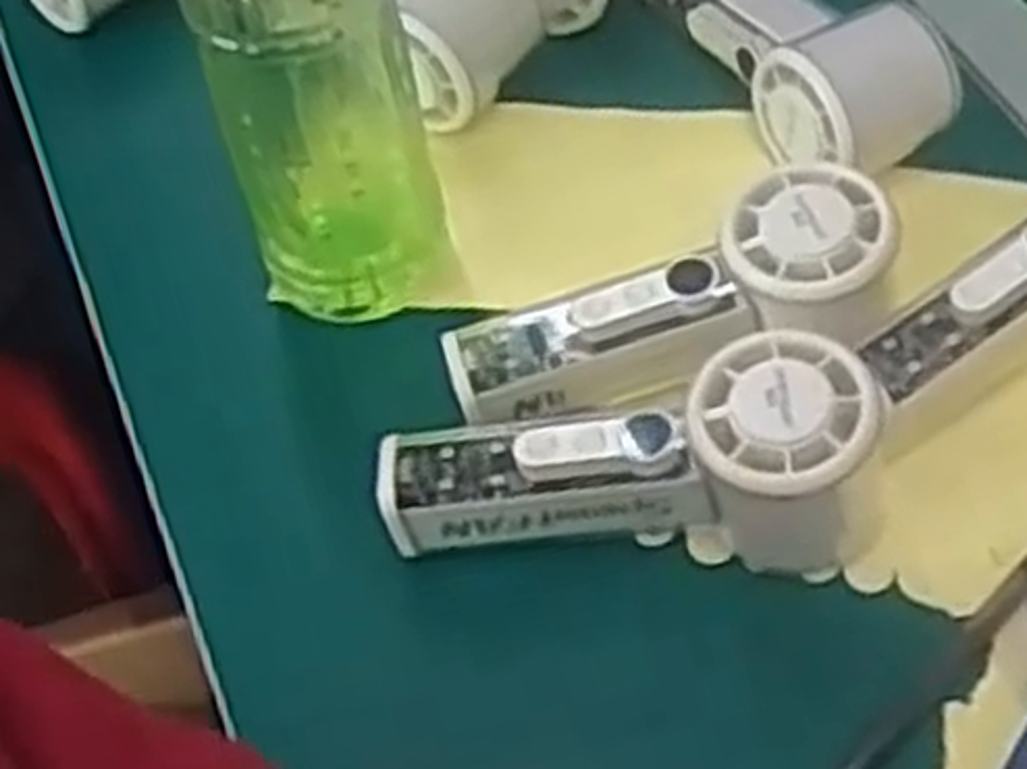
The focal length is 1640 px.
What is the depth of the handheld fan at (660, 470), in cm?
50.6
